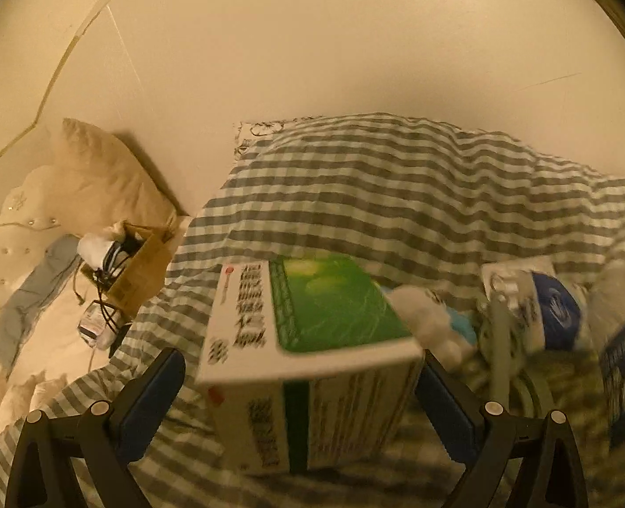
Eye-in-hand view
Prompt: How far does the camera sit from the beige pillow at pixel (99, 173)?
Response: The beige pillow at pixel (99, 173) sits about 401 millimeters away.

Prompt: closer to camera: the pale green strap at pixel (500, 360) or point (209, 118)?
Response: Closer: the pale green strap at pixel (500, 360)

Prompt: Which is the far one, point (492, 223) or point (399, 457)?
Response: Farther: point (492, 223)

Prompt: Check: point (379, 231) nearer than 96 millimeters to camera? (yes/no)
Response: No

Prompt: does point (404, 55) exceed 520 millimeters in distance from the camera
(yes/no)
Response: No

Prompt: At what distance from the camera does point (403, 437) appear?
Response: About 108 millimeters from the camera.

